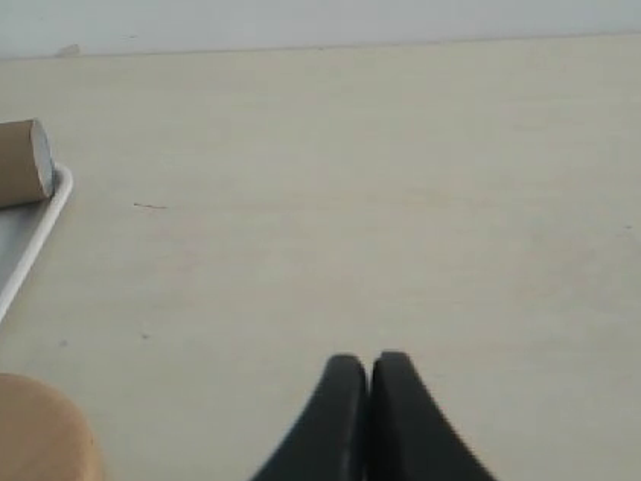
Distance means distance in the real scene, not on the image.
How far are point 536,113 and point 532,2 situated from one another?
0.461 feet

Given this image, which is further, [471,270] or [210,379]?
[471,270]

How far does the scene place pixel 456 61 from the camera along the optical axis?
2.035ft

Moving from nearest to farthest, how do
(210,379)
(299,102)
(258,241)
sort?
(210,379) < (258,241) < (299,102)

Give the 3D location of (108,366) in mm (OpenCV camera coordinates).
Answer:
(-98, 58, 364)

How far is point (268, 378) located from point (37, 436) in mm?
97

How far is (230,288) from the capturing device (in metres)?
0.403

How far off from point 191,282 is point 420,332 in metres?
0.128

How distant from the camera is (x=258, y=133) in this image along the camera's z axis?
1.772 feet

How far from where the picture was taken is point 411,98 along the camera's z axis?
1.872 feet

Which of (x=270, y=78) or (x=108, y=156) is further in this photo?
(x=270, y=78)

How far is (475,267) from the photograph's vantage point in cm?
40.3

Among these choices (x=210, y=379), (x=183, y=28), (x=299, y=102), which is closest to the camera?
(x=210, y=379)

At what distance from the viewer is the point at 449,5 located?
2.058 ft

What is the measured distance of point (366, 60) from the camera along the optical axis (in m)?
0.633

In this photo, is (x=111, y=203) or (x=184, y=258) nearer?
(x=184, y=258)

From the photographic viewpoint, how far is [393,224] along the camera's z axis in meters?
0.440

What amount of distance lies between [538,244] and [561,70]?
24.1 cm

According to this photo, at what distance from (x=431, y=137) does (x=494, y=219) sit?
10.6cm

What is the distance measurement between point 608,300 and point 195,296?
0.697 ft

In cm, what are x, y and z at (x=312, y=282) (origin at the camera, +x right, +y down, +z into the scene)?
(-0.4, 2.2, 40.2)

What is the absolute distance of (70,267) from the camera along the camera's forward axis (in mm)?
427

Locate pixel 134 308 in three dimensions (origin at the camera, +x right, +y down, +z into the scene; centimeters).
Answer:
(-9.5, 3.4, 39.6)
